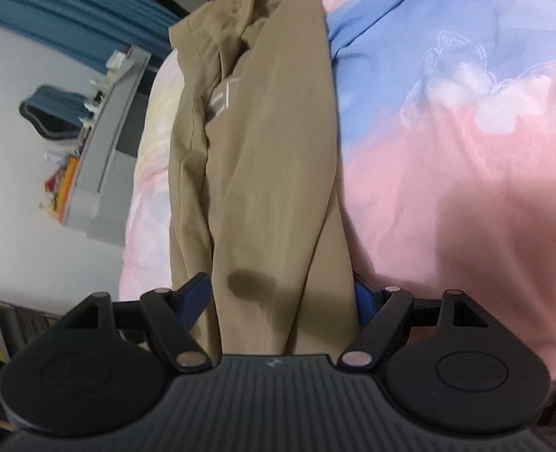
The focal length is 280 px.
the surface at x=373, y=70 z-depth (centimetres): 17.2
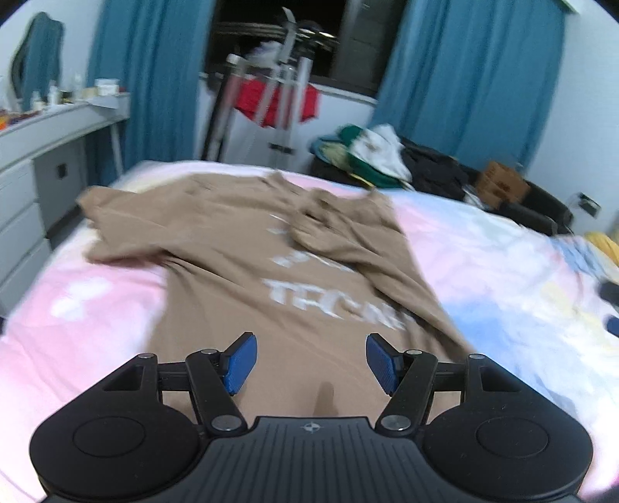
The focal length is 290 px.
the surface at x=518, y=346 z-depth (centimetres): 34.1
